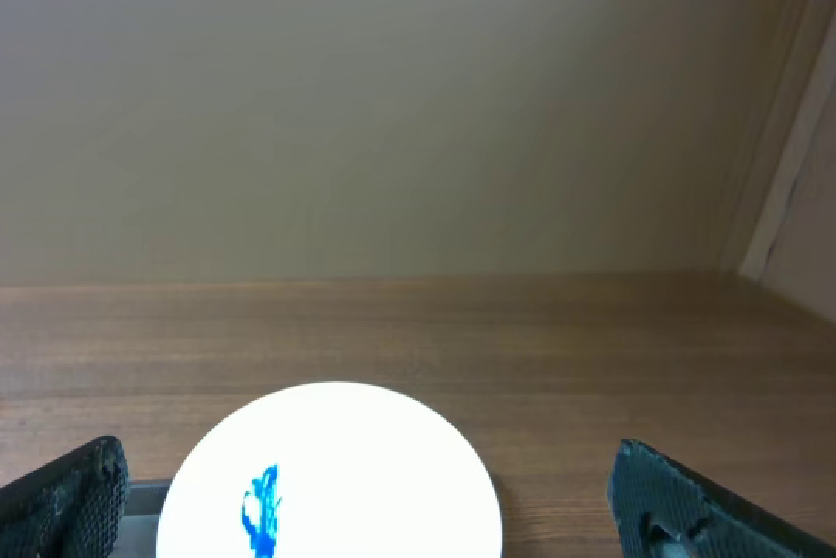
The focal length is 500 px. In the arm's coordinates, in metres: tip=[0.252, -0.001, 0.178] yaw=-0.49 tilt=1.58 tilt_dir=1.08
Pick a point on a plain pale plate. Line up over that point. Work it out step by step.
Plain pale plate: pixel (384, 487)
Going straight down, the gripper lands: below the image
Gap right in the image ≈ 0.011 m
Gap up in the image ≈ 0.156 m
Image right, in the arm's axes = (cos(yaw), sin(yaw)) = (cos(-0.49), sin(-0.49)) = (0.882, -0.471)
Image up, in the arm's axes = (-sin(yaw), cos(yaw)) = (0.471, 0.882)
Move = gap right × image right + gap up × image up = 0.011 × (0.882, -0.471) + 0.156 × (0.471, 0.882) = (0.083, 0.132) m
New position = tip + move = (0.252, -0.001) + (0.083, 0.132) = (0.335, 0.131) m
Distance to move = √(0.083² + 0.132²) = 0.156 m
Lined up before the move (within 0.02 m)? 0.156 ≥ 0.02, so no
